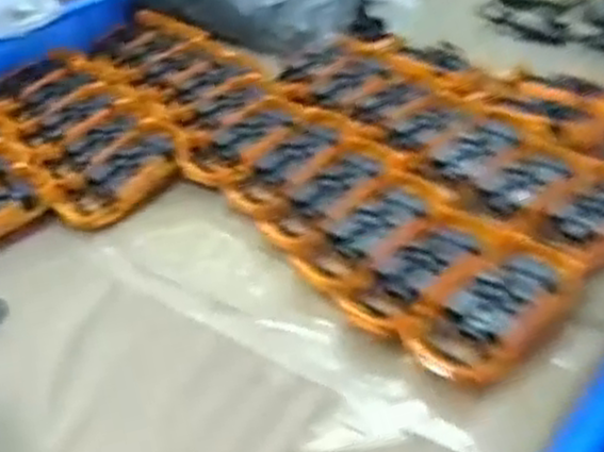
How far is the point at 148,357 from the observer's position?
557mm

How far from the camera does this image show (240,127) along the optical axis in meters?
0.737

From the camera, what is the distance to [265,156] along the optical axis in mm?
708

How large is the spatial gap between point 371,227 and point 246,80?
0.250m

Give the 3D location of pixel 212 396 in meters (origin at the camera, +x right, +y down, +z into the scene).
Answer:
(-0.058, 0.110, 0.529)

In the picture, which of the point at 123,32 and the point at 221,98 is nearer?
the point at 221,98

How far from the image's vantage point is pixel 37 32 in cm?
82.4

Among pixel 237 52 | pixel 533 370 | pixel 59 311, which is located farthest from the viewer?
pixel 237 52

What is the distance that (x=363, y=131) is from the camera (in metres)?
0.723

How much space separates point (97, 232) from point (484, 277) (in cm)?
30.4

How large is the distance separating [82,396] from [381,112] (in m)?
0.381

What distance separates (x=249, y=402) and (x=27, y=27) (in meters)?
0.506

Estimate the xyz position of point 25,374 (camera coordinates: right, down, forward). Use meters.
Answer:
(-0.188, 0.102, 0.542)

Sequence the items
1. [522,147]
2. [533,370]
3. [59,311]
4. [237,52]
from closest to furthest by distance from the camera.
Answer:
1. [533,370]
2. [59,311]
3. [522,147]
4. [237,52]

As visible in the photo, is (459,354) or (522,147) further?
(522,147)

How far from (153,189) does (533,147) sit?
31.8cm

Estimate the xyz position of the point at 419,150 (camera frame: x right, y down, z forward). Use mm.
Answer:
(96, -63, 699)

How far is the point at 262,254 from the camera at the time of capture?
2.035 ft

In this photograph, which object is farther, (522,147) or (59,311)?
(522,147)

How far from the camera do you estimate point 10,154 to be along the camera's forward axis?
718 mm

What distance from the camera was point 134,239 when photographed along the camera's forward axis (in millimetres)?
652

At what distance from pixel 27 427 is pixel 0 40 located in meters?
0.450

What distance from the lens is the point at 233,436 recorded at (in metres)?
0.498
